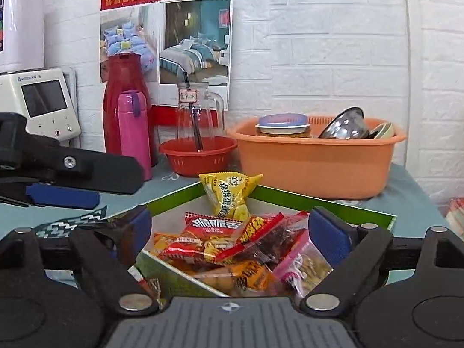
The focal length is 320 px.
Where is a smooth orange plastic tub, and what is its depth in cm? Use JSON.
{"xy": [315, 162], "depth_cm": 50.2}
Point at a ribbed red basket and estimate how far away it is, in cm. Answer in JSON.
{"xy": [197, 154], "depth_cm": 64.2}
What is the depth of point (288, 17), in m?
0.712
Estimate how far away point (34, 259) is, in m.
0.064
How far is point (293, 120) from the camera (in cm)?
62.1
